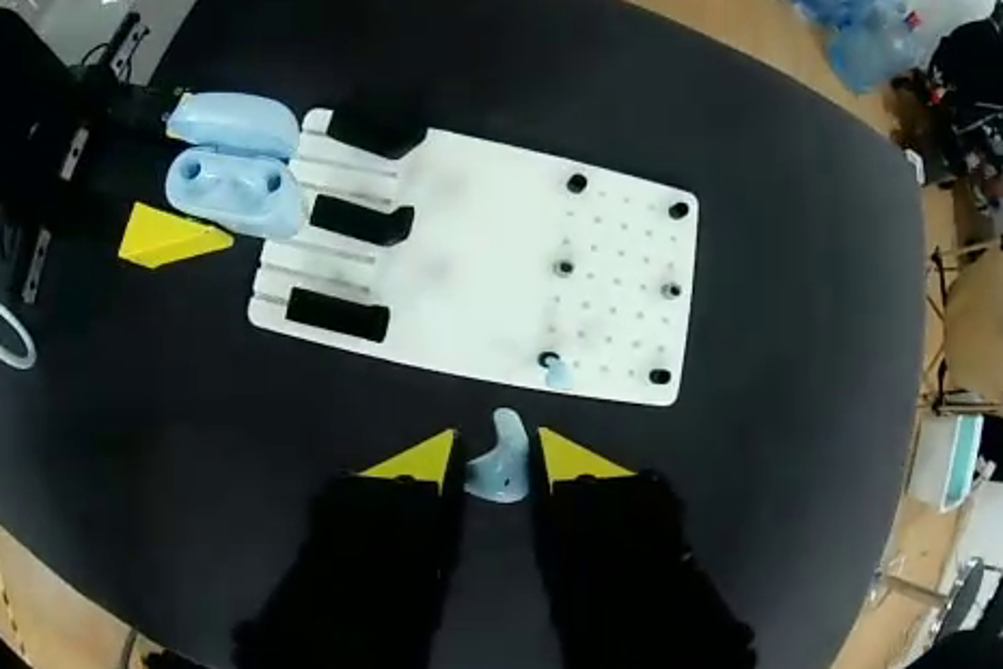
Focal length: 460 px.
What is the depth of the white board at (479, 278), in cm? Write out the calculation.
Real size ~ 15.7 cm
Endpoints: (457, 374), (510, 147)
Apparent size = sqrt((510 - 457)**2 + (374 - 147)**2) = 233 px
Distance = focal length * real size / apparent size = 460 * 15.7 / 233 = 31.0 cm
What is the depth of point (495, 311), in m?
0.290
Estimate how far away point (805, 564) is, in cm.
29.9
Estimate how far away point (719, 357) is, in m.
0.317
